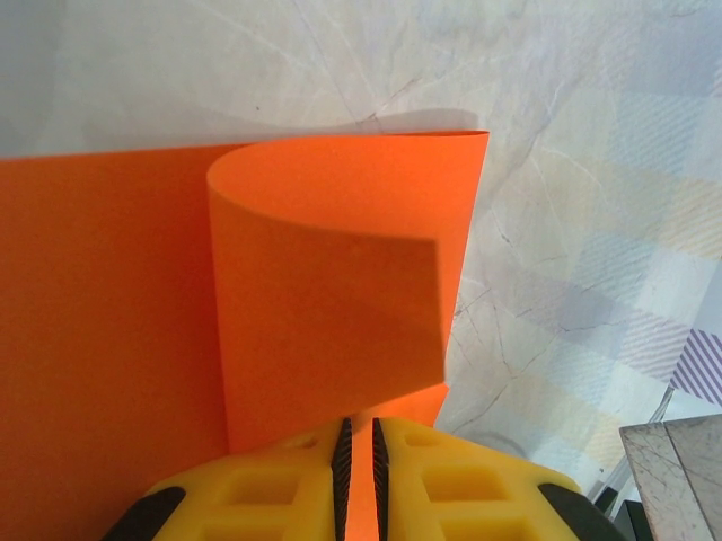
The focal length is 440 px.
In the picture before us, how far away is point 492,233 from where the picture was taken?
110 mm

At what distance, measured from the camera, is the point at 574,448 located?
0.27 metres

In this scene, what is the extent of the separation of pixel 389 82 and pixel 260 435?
0.06 metres

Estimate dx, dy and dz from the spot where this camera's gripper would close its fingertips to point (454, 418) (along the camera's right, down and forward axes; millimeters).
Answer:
(29, 8, 38)

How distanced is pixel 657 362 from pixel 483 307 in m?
0.36

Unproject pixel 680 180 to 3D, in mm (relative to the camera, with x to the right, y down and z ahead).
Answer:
(168, -47, 225)

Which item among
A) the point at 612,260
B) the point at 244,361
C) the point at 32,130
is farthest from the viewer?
the point at 612,260

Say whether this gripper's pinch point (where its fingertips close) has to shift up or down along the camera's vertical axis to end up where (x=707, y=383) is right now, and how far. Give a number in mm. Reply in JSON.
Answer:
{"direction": "down", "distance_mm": 105}

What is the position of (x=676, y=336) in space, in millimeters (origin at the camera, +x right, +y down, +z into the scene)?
(307, 62, 418)

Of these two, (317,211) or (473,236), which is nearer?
(317,211)

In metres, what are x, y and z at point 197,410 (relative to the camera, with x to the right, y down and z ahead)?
(-0.022, 0.020, 0.063)

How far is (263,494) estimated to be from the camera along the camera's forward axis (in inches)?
2.73

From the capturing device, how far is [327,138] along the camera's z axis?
6.5 centimetres

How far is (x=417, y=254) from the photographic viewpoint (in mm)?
85

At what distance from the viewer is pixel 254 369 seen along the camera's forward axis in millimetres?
67

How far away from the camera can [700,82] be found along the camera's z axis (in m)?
0.19

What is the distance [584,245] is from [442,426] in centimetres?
8.5

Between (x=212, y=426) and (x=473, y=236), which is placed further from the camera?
(x=473, y=236)

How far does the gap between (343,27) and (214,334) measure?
0.05m

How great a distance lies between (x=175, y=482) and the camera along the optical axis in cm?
6.4

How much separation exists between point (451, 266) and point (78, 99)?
7.4 centimetres

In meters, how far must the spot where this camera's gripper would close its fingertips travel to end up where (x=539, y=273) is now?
0.08

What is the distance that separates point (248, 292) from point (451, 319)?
0.06m

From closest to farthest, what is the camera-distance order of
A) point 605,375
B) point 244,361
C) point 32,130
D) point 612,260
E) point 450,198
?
point 32,130 → point 244,361 → point 450,198 → point 612,260 → point 605,375

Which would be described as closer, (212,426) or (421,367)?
(212,426)

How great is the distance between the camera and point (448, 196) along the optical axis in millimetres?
86

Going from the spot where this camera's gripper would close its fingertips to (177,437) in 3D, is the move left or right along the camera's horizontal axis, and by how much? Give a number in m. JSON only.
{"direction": "left", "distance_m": 0.026}
